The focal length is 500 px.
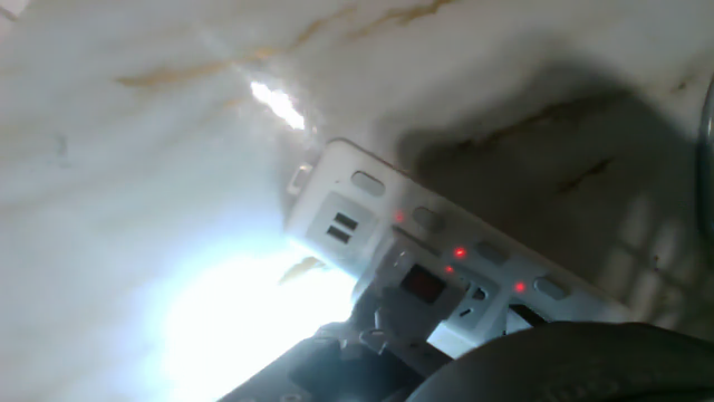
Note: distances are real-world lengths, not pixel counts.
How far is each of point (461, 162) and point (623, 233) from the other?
12.0cm

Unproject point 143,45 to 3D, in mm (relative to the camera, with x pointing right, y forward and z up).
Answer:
(-131, 300, 93)

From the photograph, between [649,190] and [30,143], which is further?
[649,190]

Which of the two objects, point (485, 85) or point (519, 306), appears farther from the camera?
point (485, 85)

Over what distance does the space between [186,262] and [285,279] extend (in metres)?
0.063

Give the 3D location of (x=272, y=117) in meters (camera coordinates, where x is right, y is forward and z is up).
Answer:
(-0.057, 0.312, 0.053)

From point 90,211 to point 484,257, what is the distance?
0.244 m

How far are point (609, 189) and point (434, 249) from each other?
0.129m

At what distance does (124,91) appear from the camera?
0.304m

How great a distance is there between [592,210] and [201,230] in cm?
25.5

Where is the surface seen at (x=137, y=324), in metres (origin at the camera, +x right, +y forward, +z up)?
(-0.146, 0.327, -0.078)

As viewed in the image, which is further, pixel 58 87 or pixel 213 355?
pixel 213 355

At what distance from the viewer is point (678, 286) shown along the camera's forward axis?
34.5 centimetres

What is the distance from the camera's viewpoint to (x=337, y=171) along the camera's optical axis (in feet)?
0.952

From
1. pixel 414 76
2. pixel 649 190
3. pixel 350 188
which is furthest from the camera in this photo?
pixel 649 190

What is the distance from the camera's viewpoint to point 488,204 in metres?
0.329

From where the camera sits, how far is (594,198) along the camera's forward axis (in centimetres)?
33.3

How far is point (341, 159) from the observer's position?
0.289 m

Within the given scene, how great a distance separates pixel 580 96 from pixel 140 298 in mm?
309

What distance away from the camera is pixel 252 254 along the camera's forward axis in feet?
1.066

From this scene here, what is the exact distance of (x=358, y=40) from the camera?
12.12 inches

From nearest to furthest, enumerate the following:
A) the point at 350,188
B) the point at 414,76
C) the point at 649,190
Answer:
the point at 350,188 → the point at 414,76 → the point at 649,190

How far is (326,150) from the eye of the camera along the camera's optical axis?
11.52 inches
